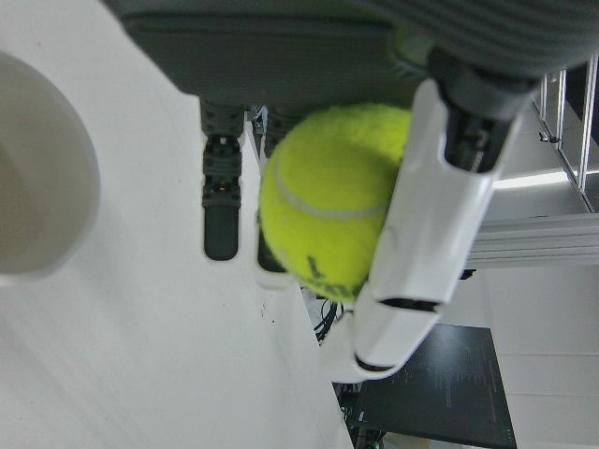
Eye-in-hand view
ball (x, y): (328, 201)
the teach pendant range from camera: not visible
